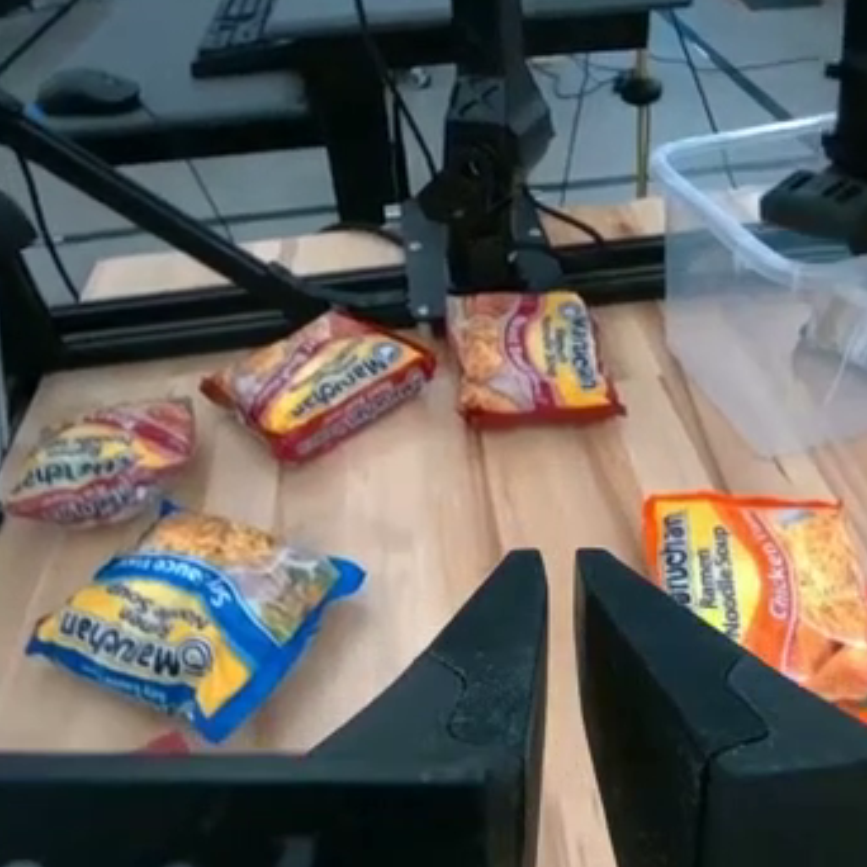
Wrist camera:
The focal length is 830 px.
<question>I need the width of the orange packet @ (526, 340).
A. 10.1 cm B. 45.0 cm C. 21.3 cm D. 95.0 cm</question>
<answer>A</answer>
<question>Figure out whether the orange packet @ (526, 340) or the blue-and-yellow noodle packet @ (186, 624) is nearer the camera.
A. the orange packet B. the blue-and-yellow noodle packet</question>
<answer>B</answer>
